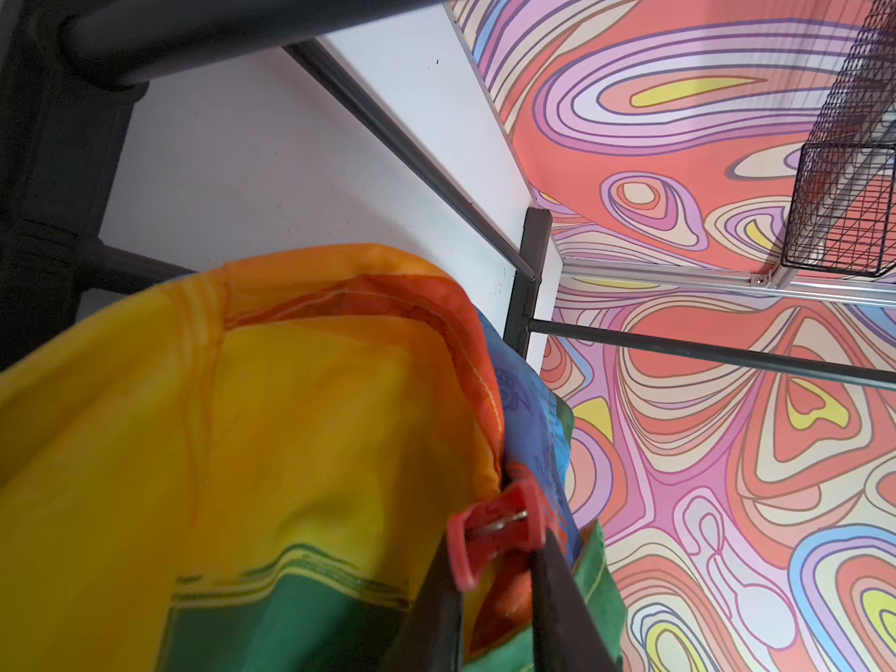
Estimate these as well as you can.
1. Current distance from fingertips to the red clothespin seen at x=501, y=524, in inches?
0.7 inches
